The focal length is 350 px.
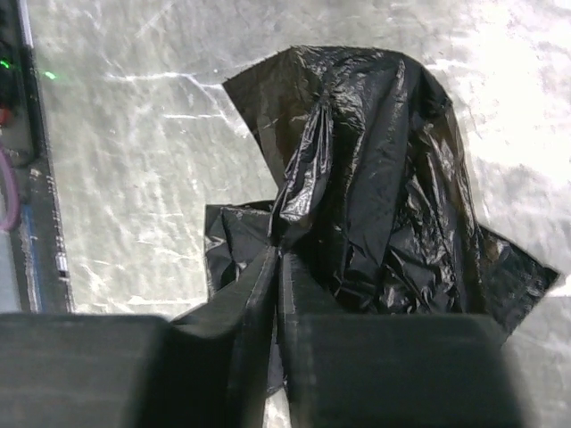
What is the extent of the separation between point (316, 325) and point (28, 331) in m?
0.03

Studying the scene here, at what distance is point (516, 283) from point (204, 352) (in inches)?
6.01

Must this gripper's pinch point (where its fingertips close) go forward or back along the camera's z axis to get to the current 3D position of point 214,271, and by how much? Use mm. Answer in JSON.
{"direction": "forward", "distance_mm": 64}

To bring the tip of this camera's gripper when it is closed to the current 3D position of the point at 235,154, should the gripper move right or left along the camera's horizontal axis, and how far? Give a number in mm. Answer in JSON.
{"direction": "left", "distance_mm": 32}

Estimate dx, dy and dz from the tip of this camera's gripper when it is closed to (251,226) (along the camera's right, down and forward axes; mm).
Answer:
(-18, -10, 51)

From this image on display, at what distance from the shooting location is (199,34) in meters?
0.24

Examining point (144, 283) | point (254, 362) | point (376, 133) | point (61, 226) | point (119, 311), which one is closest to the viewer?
point (254, 362)

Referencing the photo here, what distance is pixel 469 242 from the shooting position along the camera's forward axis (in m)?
0.15

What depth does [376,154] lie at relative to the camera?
5.59 inches

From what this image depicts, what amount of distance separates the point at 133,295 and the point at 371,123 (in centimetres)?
26.0

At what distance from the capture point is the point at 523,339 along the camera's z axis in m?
0.15

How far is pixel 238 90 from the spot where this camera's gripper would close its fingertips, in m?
0.07

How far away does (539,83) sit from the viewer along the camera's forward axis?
14.4cm

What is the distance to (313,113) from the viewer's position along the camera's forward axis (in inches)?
5.39

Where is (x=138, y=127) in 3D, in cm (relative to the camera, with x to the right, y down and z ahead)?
(-12.4, -6.9, 28.3)

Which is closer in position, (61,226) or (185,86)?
(185,86)

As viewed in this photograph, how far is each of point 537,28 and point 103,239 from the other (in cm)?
34.3

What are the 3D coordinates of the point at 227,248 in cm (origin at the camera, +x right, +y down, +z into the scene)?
(-3.9, 2.2, 20.9)

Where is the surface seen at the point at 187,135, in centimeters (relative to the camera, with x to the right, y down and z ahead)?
(-7.6, -5.5, 25.4)

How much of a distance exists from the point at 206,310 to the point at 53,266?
14.92 inches

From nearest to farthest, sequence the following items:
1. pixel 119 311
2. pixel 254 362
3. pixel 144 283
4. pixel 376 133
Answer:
1. pixel 254 362
2. pixel 376 133
3. pixel 144 283
4. pixel 119 311

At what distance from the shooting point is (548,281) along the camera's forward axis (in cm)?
14.5

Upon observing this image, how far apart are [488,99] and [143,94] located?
9.58 inches

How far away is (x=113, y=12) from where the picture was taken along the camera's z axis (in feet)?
0.95

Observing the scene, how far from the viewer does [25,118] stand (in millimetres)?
371

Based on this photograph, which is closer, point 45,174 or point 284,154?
point 284,154

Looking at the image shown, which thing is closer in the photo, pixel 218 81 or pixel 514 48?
pixel 514 48
